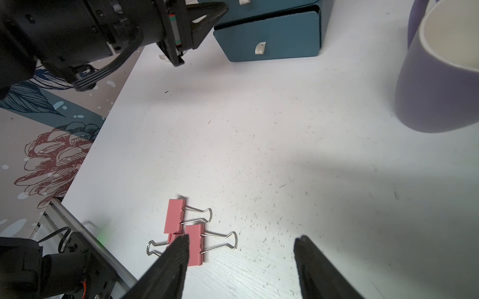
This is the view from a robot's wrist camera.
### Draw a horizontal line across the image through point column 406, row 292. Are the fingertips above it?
yes

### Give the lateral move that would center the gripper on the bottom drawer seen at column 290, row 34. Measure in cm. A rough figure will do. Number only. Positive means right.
8

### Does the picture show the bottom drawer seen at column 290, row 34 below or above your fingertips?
above

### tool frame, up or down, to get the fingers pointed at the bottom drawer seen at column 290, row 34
up

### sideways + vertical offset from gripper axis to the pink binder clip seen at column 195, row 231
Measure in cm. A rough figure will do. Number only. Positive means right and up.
[-7, -13]

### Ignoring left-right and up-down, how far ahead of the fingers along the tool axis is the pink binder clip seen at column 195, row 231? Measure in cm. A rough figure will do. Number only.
11

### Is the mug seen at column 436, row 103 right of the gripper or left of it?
right

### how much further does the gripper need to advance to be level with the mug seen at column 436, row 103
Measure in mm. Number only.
83

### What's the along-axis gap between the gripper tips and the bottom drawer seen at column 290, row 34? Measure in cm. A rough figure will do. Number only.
25

